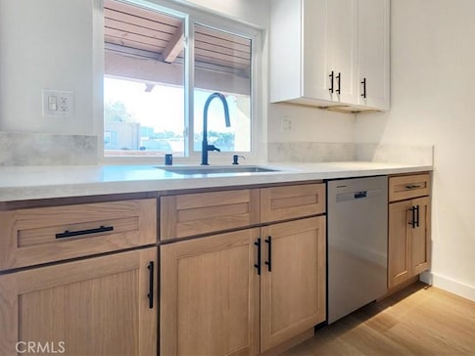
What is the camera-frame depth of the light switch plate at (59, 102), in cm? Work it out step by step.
Opposite edges: (42, 102), (73, 102)
Real span across the line of sight ≈ 14.8 cm
Span in pixels = 73 - 42 = 31 px
Focal length ≈ 280 px
Depth = focal length * real span / span in pixels = 280 * 14.8 / 31 = 133.7 cm
